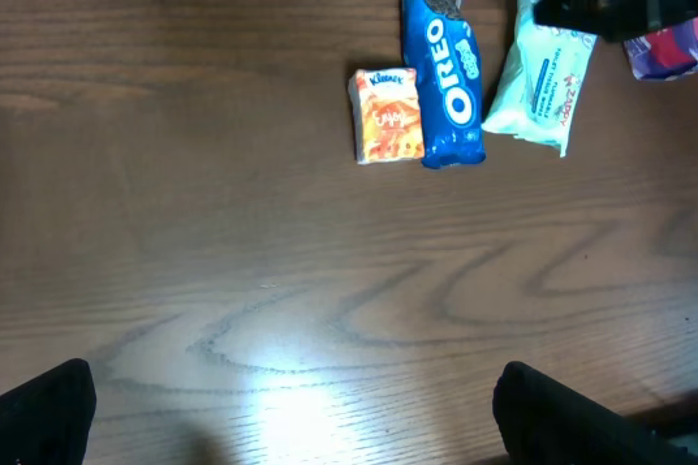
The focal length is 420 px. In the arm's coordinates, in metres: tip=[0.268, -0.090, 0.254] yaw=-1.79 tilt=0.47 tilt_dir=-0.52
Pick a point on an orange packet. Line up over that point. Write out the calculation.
Orange packet: pixel (383, 90)
Where the gripper would land: (243, 270)
Error right in the picture ≈ 0.110 m
Error up in the picture ≈ 0.147 m
Picture right, in the arm's axes = (cos(yaw), sin(yaw)) = (cos(-1.79), sin(-1.79)) = (-0.217, -0.976)
Picture up, in the arm's axes = (-sin(yaw), cos(yaw)) = (0.976, -0.217)
Move = error right * picture right + error up * picture up = 0.110 * (-0.217, -0.976) + 0.147 * (0.976, -0.217) = (0.120, -0.139) m
Target = tip + move = (0.268, -0.090) + (0.120, -0.139) = (0.388, -0.229) m
Distance to move = sqrt(0.120^2 + (-0.139)^2) = 0.184 m
Lined up to begin with (within 0.02 m)? 0.184 >= 0.02, so no
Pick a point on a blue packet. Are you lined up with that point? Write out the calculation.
Blue packet: pixel (440, 43)
Where the gripper would land: (243, 270)
Error right in the picture ≈ 0.154 m
Error up in the picture ≈ 0.186 m
Picture right, in the arm's axes = (cos(yaw), sin(yaw)) = (cos(-1.79), sin(-1.79)) = (-0.217, -0.976)
Picture up, in the arm's axes = (-sin(yaw), cos(yaw)) = (0.976, -0.217)
Move = error right * picture right + error up * picture up = 0.154 * (-0.217, -0.976) + 0.186 * (0.976, -0.217) = (0.148, -0.191) m
Target = tip + move = (0.268, -0.090) + (0.148, -0.191) = (0.416, -0.281) m
Distance to move = sqrt(0.148^2 + (-0.191)^2) = 0.242 m
Lined up (within 0.02 m)? 0.242 >= 0.02, so no
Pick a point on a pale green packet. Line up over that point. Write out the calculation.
Pale green packet: pixel (544, 69)
Where the gripper would land: (243, 270)
Error right in the picture ≈ 0.260 m
Error up in the picture ≈ 0.178 m
Picture right, in the arm's axes = (cos(yaw), sin(yaw)) = (cos(-1.79), sin(-1.79)) = (-0.217, -0.976)
Picture up, in the arm's axes = (-sin(yaw), cos(yaw)) = (0.976, -0.217)
Move = error right * picture right + error up * picture up = 0.260 * (-0.217, -0.976) + 0.178 * (0.976, -0.217) = (0.117, -0.292) m
Target = tip + move = (0.268, -0.090) + (0.117, -0.292) = (0.385, -0.382) m
Distance to move = sqrt(0.117^2 + (-0.292)^2) = 0.315 m
Lined up to begin with (within 0.02 m)? 0.315 >= 0.02, so no
